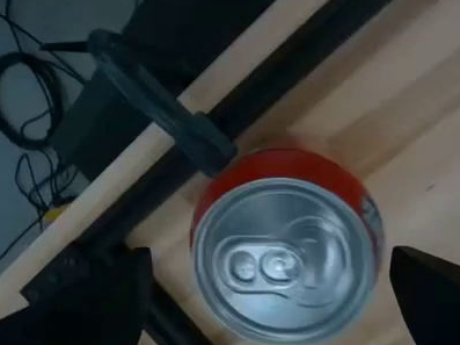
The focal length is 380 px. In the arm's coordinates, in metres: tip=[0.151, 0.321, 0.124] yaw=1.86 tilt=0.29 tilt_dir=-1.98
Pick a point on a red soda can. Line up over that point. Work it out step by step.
Red soda can: at (283, 260)
Where the gripper would land: (269, 262)
Error right in the picture: about 0.004 m
Error up in the picture: about 0.001 m
Picture right, in the arm's axes = (cos(yaw), sin(yaw)) = (cos(1.86), sin(1.86)) = (-0.285, 0.958)
Picture up, in the arm's axes = (-sin(yaw), cos(yaw)) = (-0.958, -0.285)
Move = error right * picture right + error up * picture up = 0.004 * (-0.285, 0.958) + 0.001 * (-0.958, -0.285) = (-0.002, 0.004) m
Goal = tip + move = (0.151, 0.321) + (-0.002, 0.004) = (0.149, 0.325) m
Distance to move = sqrt((-0.002)^2 + 0.004^2) = 0.004 m
Lined up before the move (within 0.02 m)? 0.004 < 0.02, so yes
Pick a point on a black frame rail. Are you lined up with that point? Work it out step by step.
Black frame rail: at (268, 76)
Where the gripper would land: (269, 262)
Error right in the picture: about -0.014 m
Error up in the picture: about 0.069 m
Picture right, in the arm's axes = (cos(yaw), sin(yaw)) = (cos(1.86), sin(1.86)) = (-0.285, 0.958)
Picture up, in the arm's axes = (-sin(yaw), cos(yaw)) = (-0.958, -0.285)
Move = error right * picture right + error up * picture up = -0.014 * (-0.285, 0.958) + 0.069 * (-0.958, -0.285) = (-0.062, -0.033) m
Goal = tip + move = (0.151, 0.321) + (-0.062, -0.033) = (0.089, 0.288) m
Distance to move = sqrt((-0.062)^2 + (-0.033)^2) = 0.070 m
Lined up (within 0.02 m)? 0.070 >= 0.02, so no
